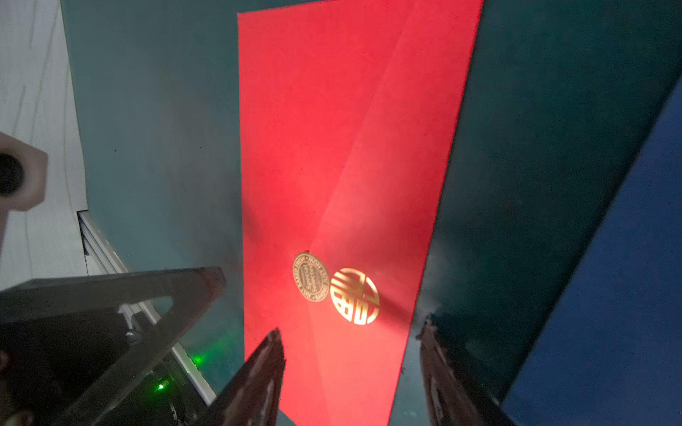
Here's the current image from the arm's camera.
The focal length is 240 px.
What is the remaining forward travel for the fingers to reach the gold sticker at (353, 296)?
0.7 inches forward.
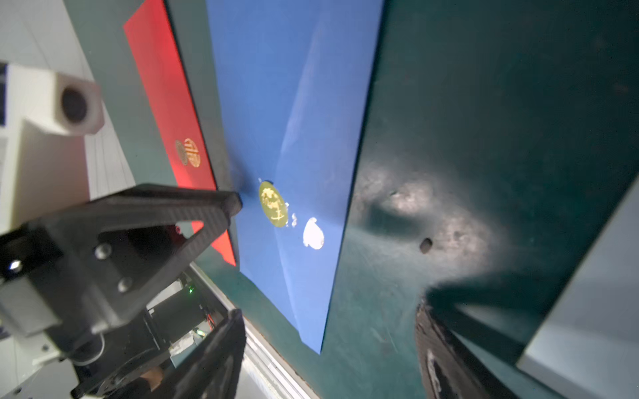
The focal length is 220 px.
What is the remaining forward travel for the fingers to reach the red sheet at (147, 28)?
6.4 inches forward.
